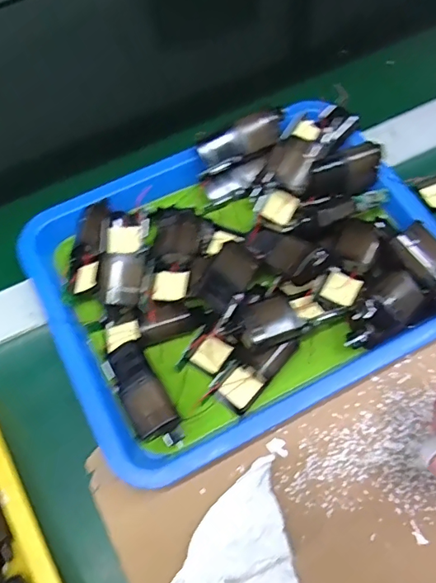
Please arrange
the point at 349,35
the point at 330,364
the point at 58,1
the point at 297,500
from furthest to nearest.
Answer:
the point at 58,1, the point at 349,35, the point at 330,364, the point at 297,500

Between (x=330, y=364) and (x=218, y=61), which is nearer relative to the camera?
(x=330, y=364)

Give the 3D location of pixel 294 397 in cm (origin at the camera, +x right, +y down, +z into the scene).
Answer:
(6.2, 8.6, 39.7)

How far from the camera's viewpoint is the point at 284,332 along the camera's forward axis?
376 millimetres

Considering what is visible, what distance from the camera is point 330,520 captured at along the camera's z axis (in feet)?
1.177

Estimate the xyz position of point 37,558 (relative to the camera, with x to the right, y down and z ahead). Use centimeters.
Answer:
(-12.5, 18.4, 33.3)

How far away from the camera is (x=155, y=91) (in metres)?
1.137

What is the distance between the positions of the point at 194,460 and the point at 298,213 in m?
0.222

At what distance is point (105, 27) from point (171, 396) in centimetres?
93.8

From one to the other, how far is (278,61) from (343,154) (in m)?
0.677

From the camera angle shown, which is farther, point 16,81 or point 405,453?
point 16,81

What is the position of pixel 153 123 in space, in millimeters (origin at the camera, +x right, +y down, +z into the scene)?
(-152, -395, 1192)

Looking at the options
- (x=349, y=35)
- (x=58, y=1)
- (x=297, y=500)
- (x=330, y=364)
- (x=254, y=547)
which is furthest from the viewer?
(x=58, y=1)

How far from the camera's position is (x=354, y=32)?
0.916 metres

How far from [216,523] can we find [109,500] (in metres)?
0.085

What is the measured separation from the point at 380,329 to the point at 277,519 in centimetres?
16.7

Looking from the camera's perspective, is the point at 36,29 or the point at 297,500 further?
the point at 36,29

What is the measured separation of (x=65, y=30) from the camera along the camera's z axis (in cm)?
107.4

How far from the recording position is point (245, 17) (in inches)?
38.87

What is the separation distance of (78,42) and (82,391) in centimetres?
95.3

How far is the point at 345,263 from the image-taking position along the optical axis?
407 millimetres

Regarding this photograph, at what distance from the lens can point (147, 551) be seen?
35.9 centimetres

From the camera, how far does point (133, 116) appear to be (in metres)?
1.187
